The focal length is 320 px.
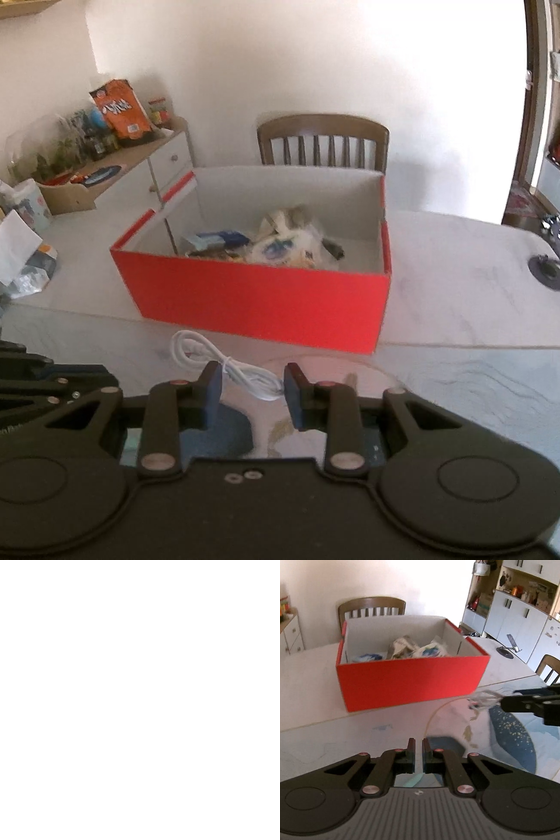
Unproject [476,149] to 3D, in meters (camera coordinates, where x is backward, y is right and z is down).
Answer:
(-0.962, 0.739, -0.489)

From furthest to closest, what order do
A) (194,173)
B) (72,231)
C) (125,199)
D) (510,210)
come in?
(510,210)
(125,199)
(72,231)
(194,173)

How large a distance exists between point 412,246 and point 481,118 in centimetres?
86.8

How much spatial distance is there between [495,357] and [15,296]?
72.3cm

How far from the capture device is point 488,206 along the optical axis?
109.8 centimetres

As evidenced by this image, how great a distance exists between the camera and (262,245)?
33.3cm

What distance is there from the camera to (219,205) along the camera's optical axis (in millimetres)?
480

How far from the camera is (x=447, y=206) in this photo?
1146 mm

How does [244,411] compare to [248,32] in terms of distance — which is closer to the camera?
[244,411]

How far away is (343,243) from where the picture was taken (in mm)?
459

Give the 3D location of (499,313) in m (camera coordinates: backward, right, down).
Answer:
(-0.338, 0.281, 0.039)

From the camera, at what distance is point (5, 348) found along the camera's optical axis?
165 millimetres

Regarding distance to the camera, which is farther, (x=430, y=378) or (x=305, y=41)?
(x=305, y=41)

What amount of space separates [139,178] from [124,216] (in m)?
0.309

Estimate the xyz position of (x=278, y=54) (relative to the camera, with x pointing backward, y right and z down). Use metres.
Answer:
(-0.888, 0.011, -0.760)

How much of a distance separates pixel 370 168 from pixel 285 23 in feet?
1.939

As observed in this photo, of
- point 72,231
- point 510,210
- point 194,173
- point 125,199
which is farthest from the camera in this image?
point 510,210

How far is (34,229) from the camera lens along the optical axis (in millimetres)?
594

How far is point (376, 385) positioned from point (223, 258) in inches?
8.88

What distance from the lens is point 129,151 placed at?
92.7cm

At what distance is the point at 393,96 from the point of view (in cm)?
92.0

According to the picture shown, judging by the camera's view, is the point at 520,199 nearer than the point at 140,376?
No

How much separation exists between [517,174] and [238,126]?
2690mm
